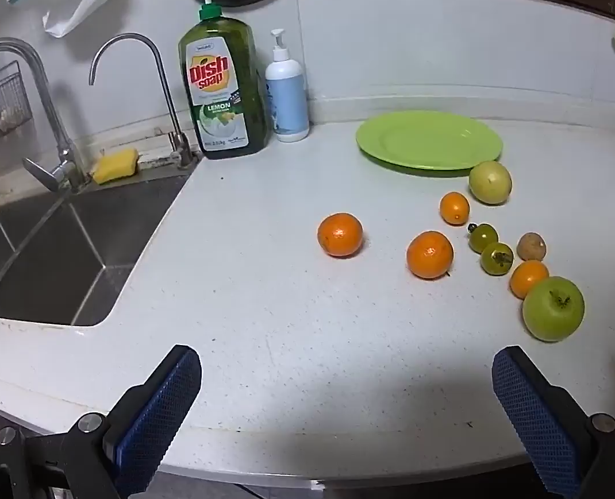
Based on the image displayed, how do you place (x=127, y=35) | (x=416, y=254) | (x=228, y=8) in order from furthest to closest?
(x=228, y=8) > (x=127, y=35) > (x=416, y=254)

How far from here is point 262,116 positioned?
21.20 inches

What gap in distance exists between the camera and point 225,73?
18.01 inches

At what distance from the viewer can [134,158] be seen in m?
0.613

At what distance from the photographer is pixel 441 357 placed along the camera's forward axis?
23.5 centimetres

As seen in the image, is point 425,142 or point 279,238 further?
point 425,142

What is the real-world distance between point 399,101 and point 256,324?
0.482 m

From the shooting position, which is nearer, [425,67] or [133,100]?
[425,67]

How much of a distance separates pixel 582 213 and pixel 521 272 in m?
0.188

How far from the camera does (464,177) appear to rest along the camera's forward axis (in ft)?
1.371

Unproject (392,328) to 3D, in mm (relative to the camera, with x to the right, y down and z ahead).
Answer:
(65, 62, 262)

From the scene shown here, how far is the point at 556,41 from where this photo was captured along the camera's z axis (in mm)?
455

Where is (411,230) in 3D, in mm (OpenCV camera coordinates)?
(106, -19, 350)

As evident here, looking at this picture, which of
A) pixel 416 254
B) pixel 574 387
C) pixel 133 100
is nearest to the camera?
pixel 574 387

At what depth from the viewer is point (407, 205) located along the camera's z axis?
0.385 meters

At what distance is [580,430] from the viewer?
5.5 cm

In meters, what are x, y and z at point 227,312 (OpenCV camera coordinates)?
(-0.070, 0.055, 0.300)

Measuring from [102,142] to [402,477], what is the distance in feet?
2.634

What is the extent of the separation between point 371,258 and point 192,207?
0.253m

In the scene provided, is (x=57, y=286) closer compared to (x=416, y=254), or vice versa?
(x=416, y=254)

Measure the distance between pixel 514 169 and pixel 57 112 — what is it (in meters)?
0.826

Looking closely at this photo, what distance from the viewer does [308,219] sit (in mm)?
390

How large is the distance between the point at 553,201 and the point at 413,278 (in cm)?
23.3
